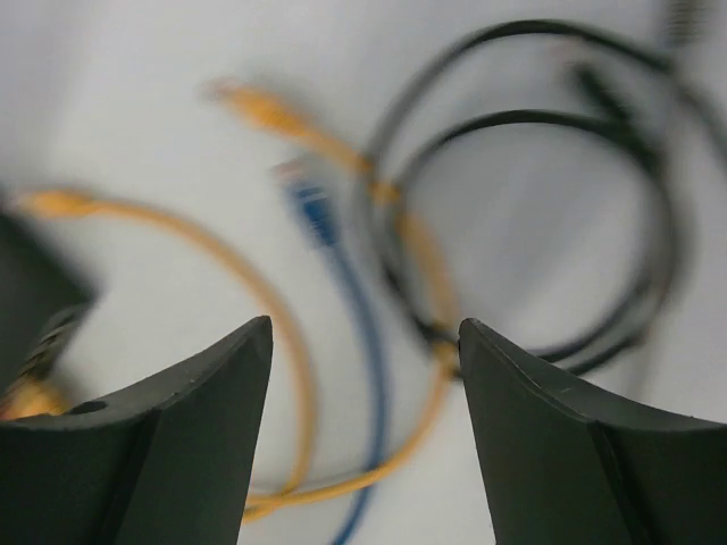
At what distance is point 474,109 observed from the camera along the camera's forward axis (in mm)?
195

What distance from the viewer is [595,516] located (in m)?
0.063

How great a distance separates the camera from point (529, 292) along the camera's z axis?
8.09 inches

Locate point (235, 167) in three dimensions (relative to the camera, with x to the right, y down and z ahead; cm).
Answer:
(-6.7, -5.5, 22.4)

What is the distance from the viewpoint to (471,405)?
129 mm

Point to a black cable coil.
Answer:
(534,227)

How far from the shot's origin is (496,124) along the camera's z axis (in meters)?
0.194

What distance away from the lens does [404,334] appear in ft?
0.731

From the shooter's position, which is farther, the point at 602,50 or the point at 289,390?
the point at 289,390

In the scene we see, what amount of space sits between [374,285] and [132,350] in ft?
0.503

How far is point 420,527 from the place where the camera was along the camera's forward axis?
0.243m

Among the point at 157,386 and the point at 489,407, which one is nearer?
the point at 157,386

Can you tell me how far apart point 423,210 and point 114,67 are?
0.579 ft

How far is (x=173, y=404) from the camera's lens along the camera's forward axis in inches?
3.05

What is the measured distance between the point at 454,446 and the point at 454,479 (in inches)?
0.76

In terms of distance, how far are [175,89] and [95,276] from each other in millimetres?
117

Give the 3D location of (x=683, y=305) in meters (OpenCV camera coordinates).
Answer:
(0.137, 0.013, 0.192)

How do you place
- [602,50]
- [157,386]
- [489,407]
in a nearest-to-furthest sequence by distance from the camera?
[157,386], [489,407], [602,50]
